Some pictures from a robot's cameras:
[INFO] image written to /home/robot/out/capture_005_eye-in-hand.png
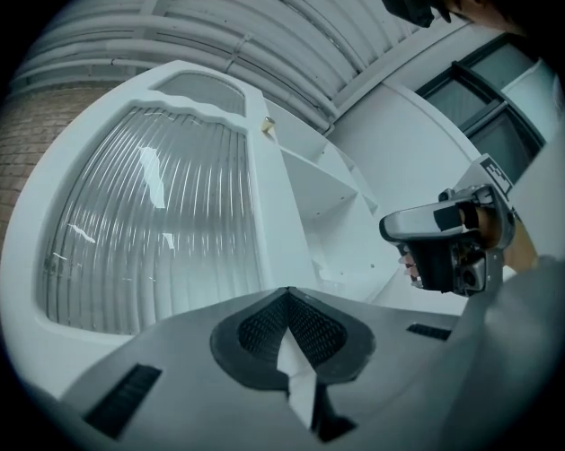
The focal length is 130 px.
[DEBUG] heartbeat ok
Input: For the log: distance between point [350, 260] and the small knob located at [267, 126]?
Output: 48.0 cm
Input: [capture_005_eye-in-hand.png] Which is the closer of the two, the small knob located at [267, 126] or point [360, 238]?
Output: the small knob located at [267, 126]
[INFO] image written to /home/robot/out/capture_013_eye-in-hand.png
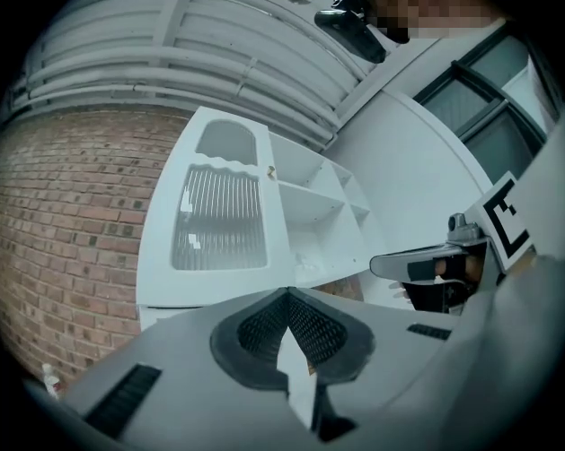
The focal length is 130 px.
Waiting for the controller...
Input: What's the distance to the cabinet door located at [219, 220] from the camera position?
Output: 25.9 cm
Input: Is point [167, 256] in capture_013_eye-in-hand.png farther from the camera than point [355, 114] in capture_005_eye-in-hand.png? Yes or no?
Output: no
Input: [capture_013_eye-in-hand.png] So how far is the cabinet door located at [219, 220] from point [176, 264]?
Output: 11.5 cm
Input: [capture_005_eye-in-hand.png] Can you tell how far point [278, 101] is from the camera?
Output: 78.7 cm
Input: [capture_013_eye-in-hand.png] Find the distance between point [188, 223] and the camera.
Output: 22.2 cm
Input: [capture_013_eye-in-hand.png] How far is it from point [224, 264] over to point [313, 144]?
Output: 148.6 cm
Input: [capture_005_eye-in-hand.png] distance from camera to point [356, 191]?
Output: 44.9 cm
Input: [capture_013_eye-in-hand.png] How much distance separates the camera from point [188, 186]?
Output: 24.5 cm
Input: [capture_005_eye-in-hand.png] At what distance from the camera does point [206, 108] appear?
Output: 14.8 cm
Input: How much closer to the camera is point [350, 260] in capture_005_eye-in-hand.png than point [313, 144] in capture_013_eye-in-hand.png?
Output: 83.9 cm
